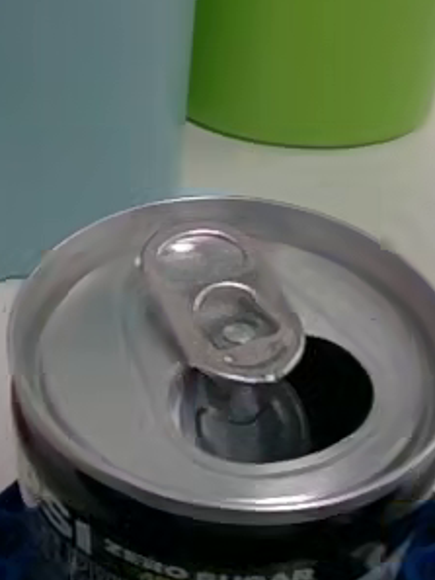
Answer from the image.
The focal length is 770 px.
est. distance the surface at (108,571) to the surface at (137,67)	7.0 inches
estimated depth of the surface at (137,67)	9.2 inches
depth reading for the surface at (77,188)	9.7 inches
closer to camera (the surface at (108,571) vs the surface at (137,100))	the surface at (108,571)
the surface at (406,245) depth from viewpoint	11.4 inches
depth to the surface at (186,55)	10.4 inches
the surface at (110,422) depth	3.4 inches
